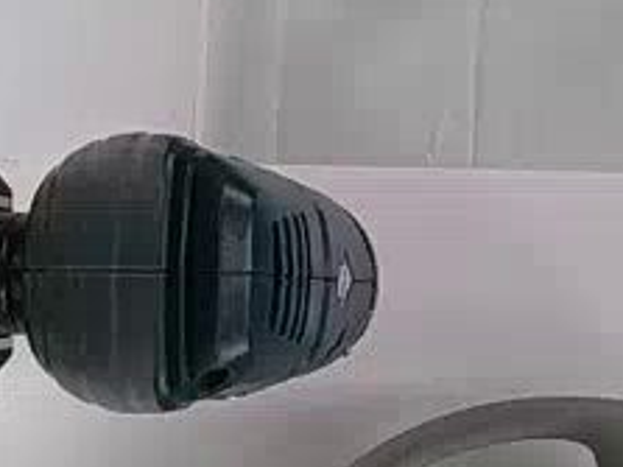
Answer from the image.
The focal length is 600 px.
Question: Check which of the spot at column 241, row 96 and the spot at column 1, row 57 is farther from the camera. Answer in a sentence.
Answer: For the spot at column 241, row 96 versus the spot at column 1, row 57, the deeper object is the spot at column 241, row 96.

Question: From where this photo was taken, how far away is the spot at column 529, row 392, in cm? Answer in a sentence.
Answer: Along the camera's viewing axis, the spot at column 529, row 392 is 31.2 centimeters out.

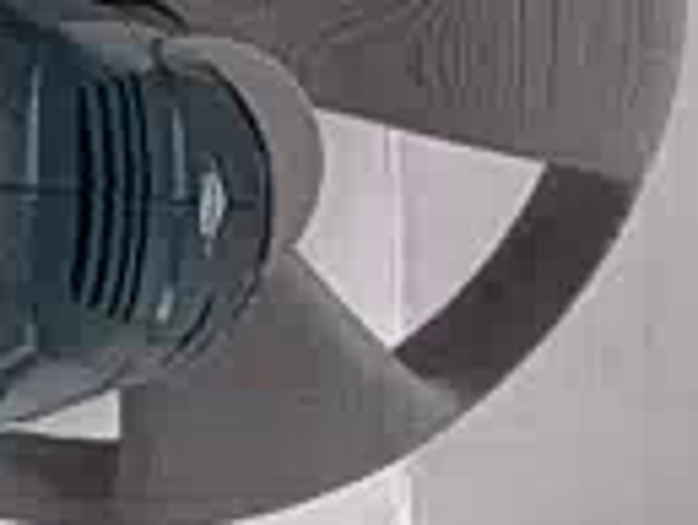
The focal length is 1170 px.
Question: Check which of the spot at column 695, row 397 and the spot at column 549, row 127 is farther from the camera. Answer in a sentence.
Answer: For the spot at column 695, row 397 versus the spot at column 549, row 127, the deeper object is the spot at column 695, row 397.

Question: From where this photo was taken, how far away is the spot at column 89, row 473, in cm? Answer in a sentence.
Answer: Along the camera's viewing axis, the spot at column 89, row 473 is 36.4 centimeters out.

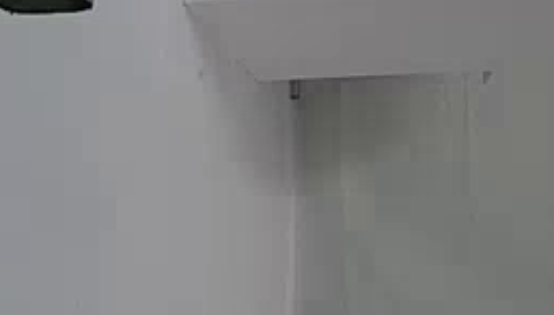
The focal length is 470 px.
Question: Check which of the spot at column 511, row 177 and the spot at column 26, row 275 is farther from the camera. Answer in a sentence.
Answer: For the spot at column 511, row 177 versus the spot at column 26, row 275, the deeper object is the spot at column 511, row 177.

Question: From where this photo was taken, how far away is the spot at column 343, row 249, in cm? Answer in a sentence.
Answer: Along the camera's viewing axis, the spot at column 343, row 249 is 99.3 centimeters out.

